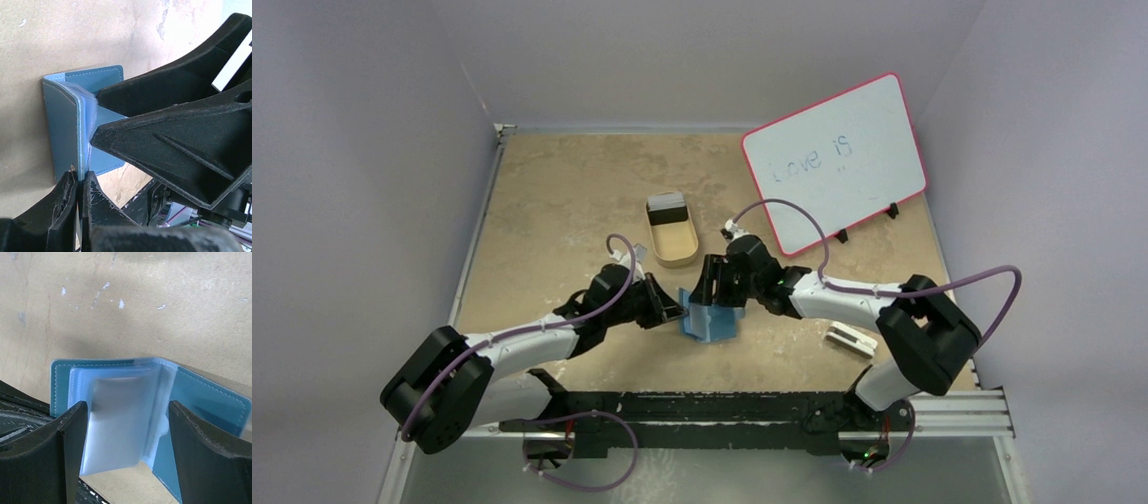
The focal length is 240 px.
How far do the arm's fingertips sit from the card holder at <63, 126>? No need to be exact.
36 millimeters.
